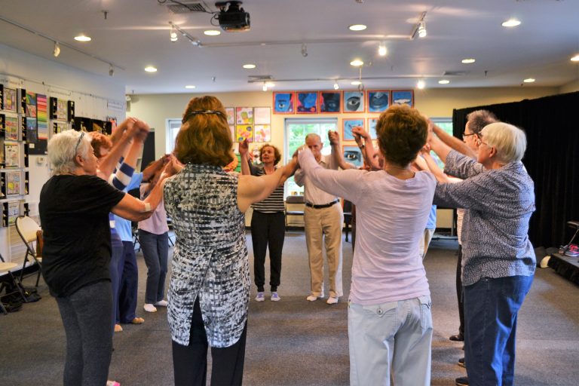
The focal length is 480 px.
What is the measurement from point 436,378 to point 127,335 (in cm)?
248

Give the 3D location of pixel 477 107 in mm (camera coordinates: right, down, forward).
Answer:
(3504, -1594, 8930)

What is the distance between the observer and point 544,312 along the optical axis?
4734 millimetres

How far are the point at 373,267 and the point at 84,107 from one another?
7149mm

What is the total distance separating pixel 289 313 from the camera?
4629 millimetres

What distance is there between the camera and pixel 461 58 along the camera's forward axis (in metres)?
6.91

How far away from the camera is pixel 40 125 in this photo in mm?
6652

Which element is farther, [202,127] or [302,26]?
[302,26]

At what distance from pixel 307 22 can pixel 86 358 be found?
3986mm

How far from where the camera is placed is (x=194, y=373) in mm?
1909

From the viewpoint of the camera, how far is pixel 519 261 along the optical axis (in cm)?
216

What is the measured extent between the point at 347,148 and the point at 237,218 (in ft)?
28.5

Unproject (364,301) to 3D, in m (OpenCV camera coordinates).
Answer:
(0.28, 0.40, 1.79)

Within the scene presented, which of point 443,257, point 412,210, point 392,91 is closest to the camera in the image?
point 412,210

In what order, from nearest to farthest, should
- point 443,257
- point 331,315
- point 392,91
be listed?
point 331,315 → point 443,257 → point 392,91

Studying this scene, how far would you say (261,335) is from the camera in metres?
4.03

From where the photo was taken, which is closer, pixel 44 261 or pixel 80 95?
pixel 44 261

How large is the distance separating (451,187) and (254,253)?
10.5 feet

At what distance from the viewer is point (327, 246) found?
193 inches

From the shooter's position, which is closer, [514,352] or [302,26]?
[514,352]

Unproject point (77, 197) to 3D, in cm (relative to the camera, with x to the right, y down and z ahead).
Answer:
(-91, 2, 205)

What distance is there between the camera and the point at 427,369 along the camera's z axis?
1.82m

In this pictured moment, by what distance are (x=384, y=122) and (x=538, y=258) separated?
6647mm
